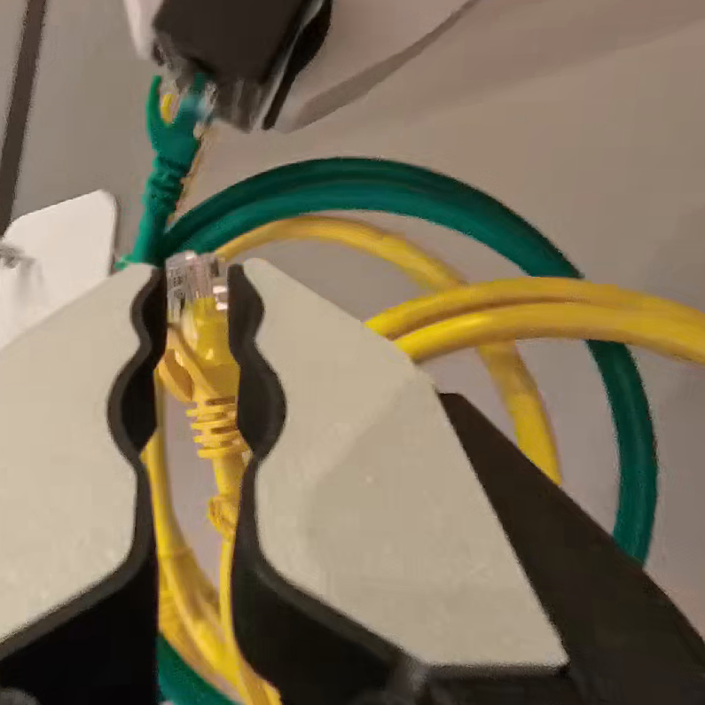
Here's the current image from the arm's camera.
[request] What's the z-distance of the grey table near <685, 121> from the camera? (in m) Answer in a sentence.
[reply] From where the picture was taken, the grey table near <685, 121> is about 0.284 meters away.
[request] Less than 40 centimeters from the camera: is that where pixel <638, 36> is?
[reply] yes
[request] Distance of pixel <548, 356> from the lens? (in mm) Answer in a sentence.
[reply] Seen from the camera, pixel <548, 356> lies at a depth of 297 millimeters.
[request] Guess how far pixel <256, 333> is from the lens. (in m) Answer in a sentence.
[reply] The z-distance from the camera to pixel <256, 333> is 0.104 meters.
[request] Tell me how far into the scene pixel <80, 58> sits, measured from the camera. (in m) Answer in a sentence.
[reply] From the viewpoint of this photo, pixel <80, 58> is 0.549 meters away.
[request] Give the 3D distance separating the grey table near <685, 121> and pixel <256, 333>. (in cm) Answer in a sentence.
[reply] The grey table near <685, 121> and pixel <256, 333> sit about 23.5 centimeters from each other.
